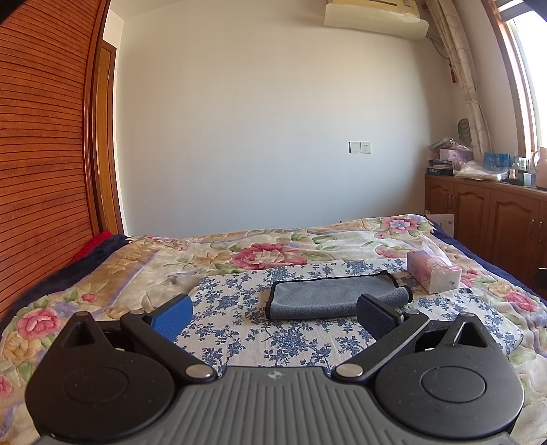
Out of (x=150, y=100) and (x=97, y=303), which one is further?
(x=150, y=100)

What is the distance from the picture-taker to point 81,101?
0.681 meters

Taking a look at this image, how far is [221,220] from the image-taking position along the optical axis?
1853 millimetres

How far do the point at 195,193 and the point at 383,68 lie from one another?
176.5 cm

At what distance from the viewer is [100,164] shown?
58.74 inches

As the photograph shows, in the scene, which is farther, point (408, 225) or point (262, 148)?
point (262, 148)

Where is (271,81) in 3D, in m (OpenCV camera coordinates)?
(-0.032, -1.116, 1.585)

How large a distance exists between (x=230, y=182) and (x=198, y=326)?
1452 mm

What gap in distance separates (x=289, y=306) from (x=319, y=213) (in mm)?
1447

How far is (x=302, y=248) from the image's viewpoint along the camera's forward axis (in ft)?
3.133

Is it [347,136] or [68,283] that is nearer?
[68,283]

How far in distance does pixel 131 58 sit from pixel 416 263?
2360 millimetres

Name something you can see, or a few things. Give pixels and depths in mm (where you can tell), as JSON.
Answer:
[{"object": "blue-flowered white cloth", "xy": [253, 329], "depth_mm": 438}, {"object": "dark hem", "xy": [330, 278], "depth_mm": 606}, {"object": "pink tissue box", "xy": [432, 270], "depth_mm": 477}, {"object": "floral quilt", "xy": [239, 253], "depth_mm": 923}, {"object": "wooden wardrobe", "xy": [38, 137]}]

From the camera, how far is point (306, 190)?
5.922ft

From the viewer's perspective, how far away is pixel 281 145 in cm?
171.7

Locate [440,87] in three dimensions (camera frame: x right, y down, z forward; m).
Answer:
(1.398, -1.275, 1.553)

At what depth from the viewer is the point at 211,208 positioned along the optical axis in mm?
1829

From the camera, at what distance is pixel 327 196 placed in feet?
5.965
